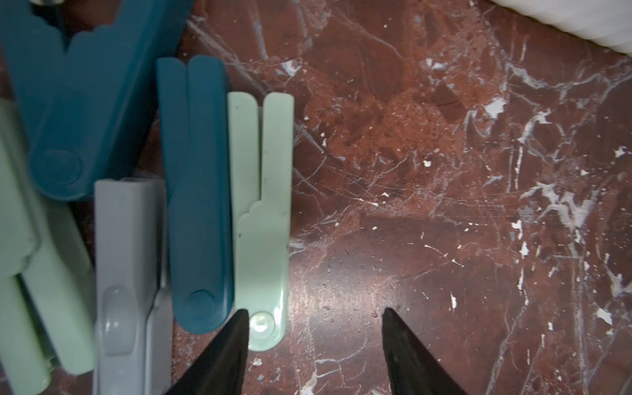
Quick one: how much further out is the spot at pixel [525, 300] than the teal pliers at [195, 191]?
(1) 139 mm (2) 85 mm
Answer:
2
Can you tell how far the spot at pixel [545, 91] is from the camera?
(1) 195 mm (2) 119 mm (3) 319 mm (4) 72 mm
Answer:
1
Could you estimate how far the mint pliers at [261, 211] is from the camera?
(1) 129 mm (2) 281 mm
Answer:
1
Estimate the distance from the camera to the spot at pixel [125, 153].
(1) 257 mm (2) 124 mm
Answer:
2
